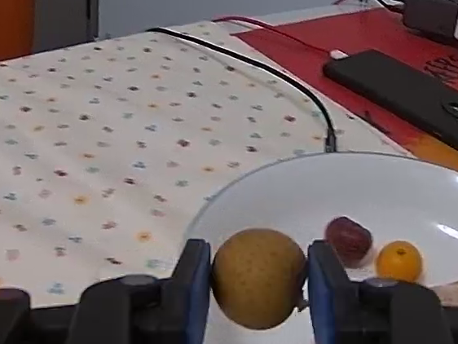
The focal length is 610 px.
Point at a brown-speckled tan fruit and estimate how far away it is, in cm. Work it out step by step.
Location: (258, 266)
Endpoints: (249, 329), (263, 228)
Apparent span = √((263 − 249)² + (329 − 228)²) = 102 px
Real span ≈ 2.4 cm
Depth = focal length × real span / apparent span = 610 × 2.4 / 102 = 14.4 cm
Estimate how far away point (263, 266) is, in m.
0.135
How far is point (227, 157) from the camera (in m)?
0.407
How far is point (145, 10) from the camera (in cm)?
178.0
